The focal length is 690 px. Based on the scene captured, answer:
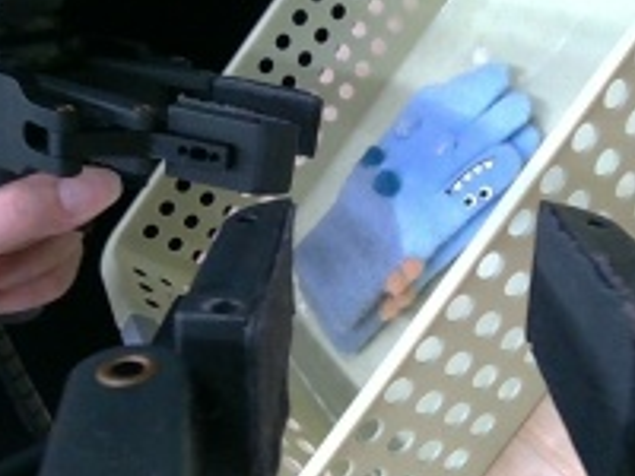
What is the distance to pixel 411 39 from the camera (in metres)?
0.38

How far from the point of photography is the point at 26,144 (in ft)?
0.67

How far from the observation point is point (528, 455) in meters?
0.24

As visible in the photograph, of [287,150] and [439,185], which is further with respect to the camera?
[439,185]

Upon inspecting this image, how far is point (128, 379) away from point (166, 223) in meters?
0.30

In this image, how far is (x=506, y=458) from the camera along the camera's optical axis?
24.5 centimetres

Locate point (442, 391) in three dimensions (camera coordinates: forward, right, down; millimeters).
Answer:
(210, 38, 46)

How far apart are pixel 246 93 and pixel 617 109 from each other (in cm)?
12.8

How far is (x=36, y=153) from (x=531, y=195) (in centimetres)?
14.3

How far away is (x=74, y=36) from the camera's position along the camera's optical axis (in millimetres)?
270

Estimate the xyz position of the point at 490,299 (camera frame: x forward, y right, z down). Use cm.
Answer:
(20.1, 5.1, 1.8)

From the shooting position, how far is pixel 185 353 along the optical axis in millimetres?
74

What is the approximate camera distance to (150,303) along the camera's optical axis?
1.111ft

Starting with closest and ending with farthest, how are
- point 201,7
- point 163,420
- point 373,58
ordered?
point 163,420
point 373,58
point 201,7

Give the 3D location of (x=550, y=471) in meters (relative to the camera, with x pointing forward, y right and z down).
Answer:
(0.231, 0.078, 0.078)

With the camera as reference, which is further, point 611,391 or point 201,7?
point 201,7

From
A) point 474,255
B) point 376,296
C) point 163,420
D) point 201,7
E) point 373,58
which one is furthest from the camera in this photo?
point 201,7

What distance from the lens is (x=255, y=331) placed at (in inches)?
2.92

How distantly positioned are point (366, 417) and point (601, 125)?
105 millimetres

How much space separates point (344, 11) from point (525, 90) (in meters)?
0.11

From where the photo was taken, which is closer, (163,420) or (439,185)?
(163,420)

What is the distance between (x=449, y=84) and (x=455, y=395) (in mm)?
166

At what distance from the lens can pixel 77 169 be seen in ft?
0.69
